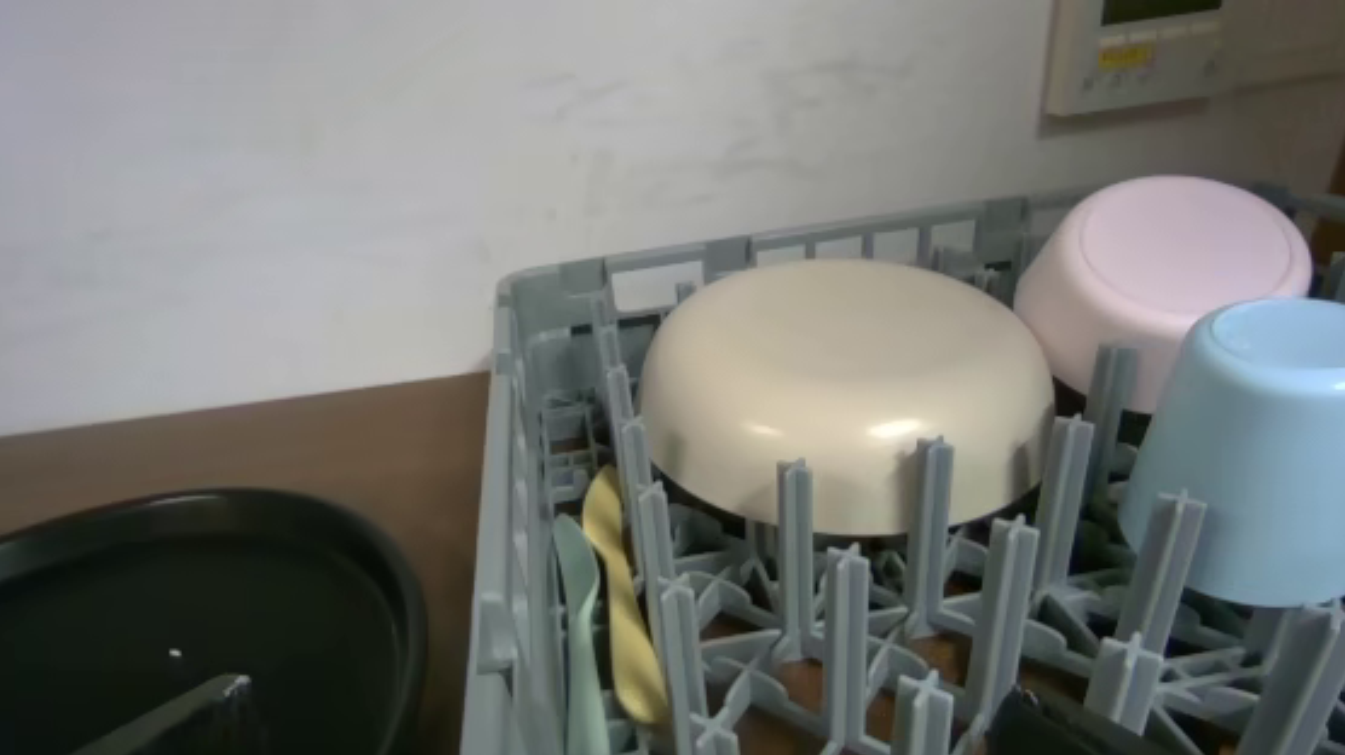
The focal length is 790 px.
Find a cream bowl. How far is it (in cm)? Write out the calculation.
Pixel: (823, 361)
Edge pixels: (642, 398), (1051, 398)
Apparent span = 1051 − 642 = 409 px
Physical span ≈ 17.8 cm
Distance = focal length × physical span / apparent span = 790 × 17.8 / 409 = 34.4 cm
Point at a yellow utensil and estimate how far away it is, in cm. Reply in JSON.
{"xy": [637, 669], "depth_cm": 29.2}
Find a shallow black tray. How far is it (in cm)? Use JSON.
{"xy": [39, 640], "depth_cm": 39.0}
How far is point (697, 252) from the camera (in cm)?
51.1
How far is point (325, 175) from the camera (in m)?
0.555
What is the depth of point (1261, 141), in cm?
57.4
